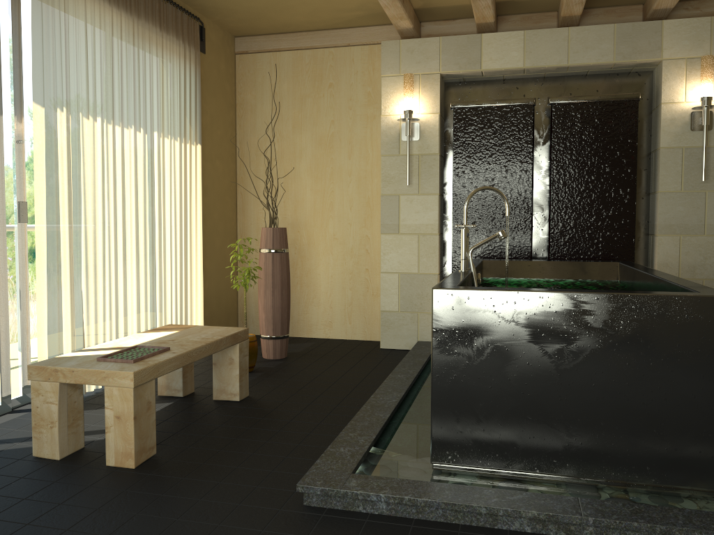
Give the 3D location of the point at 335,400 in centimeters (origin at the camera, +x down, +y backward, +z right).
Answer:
(81, -350, -12)

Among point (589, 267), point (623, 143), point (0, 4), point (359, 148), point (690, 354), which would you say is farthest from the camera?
point (359, 148)

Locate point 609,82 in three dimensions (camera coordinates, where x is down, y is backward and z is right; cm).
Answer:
(-134, -471, 192)

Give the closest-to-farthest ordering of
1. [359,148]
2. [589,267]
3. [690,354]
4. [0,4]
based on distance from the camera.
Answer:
1. [690,354]
2. [0,4]
3. [589,267]
4. [359,148]

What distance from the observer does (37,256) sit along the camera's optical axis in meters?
3.21

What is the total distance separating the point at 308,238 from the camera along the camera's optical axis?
5.41m

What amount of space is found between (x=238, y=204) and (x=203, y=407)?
8.35 feet

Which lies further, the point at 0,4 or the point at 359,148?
the point at 359,148

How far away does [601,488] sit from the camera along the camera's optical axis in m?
2.31

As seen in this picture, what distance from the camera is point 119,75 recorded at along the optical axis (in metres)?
3.84

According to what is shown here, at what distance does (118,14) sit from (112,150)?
0.85 m

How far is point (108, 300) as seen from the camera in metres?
3.78

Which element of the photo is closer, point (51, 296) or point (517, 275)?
point (51, 296)

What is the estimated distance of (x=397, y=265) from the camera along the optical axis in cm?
489

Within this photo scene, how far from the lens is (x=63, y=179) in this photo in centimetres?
338

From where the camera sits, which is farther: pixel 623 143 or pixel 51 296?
pixel 623 143

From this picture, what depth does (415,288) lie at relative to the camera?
486 centimetres

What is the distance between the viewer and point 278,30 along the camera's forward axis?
532 cm

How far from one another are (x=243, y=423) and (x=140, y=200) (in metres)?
1.75

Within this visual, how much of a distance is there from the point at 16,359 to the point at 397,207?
9.19ft

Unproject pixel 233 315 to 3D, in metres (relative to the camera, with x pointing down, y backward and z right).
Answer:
(0.52, -5.53, -1.11)

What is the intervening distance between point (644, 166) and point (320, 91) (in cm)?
267

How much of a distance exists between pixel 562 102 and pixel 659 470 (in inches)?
118
